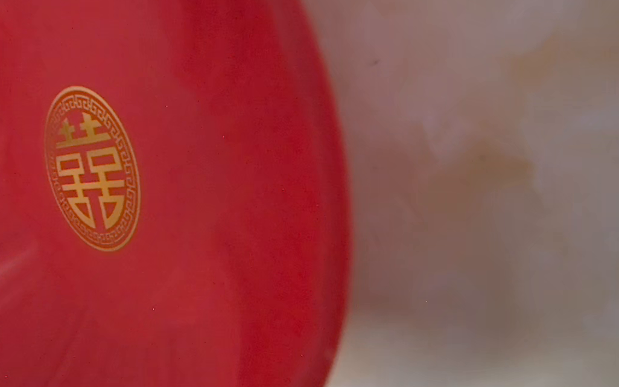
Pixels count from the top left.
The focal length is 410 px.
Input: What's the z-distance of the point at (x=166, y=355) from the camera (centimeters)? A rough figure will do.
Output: It's roughly 14 cm from the lens.
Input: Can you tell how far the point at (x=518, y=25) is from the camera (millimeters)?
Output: Around 80 mm.
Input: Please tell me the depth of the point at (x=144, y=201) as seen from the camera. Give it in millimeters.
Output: Approximately 134 mm.
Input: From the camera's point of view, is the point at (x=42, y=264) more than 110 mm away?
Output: yes
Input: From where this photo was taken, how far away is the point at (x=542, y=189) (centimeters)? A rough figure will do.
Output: Maybe 8 cm.
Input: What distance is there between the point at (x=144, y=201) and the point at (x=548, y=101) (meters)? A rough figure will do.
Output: Roughly 0.11 m in a straight line.
